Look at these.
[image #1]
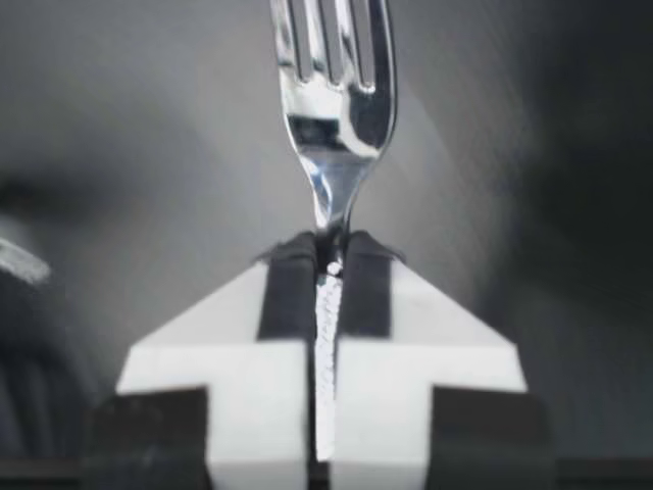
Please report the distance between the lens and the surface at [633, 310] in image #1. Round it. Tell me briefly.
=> Looks like 20 cm.
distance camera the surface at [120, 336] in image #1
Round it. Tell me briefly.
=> I'd say 28 cm.
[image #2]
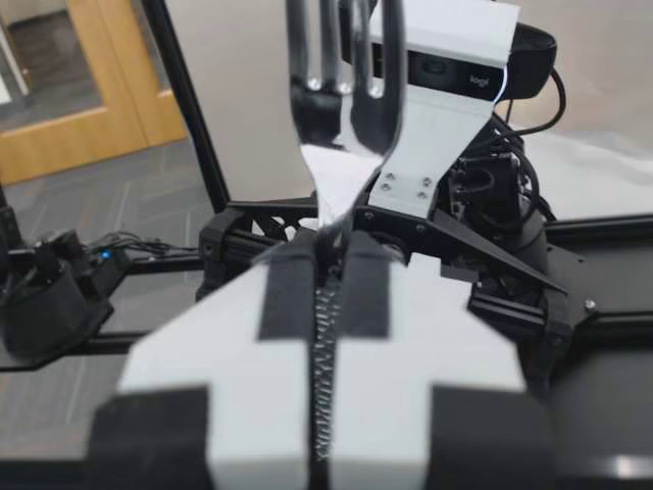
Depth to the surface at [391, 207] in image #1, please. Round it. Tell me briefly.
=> I'd estimate 22 cm.
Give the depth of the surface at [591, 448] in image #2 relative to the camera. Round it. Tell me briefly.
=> I'd say 49 cm.
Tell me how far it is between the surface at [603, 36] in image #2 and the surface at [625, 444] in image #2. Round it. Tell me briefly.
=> Around 56 cm.
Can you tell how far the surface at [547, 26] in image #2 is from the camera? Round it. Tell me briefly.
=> About 86 cm.
